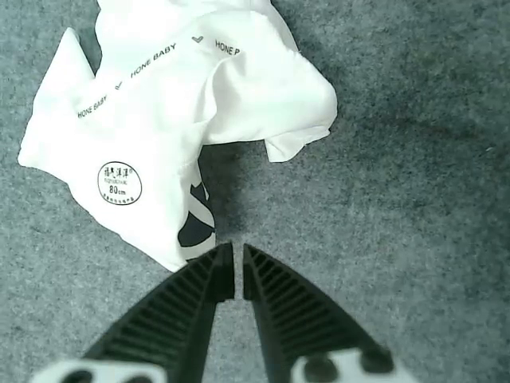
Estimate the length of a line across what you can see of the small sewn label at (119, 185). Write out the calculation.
True span ≈ 2.1 cm
Edge pixels: (119, 162), (119, 204)
Span in the image = 204 − 162 = 42 px
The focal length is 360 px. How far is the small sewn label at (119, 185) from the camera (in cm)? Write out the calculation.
Depth = focal length × true span ÷ span in the image = 360 × 2.1 ÷ 42 = 18.0 cm
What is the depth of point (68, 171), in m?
0.207
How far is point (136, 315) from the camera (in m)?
0.091
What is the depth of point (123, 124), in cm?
17.9
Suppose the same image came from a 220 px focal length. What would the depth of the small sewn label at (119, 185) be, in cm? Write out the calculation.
Depth = focal length × true span ÷ span in the image = 220 × 2.1 ÷ 42 = 11.0 cm
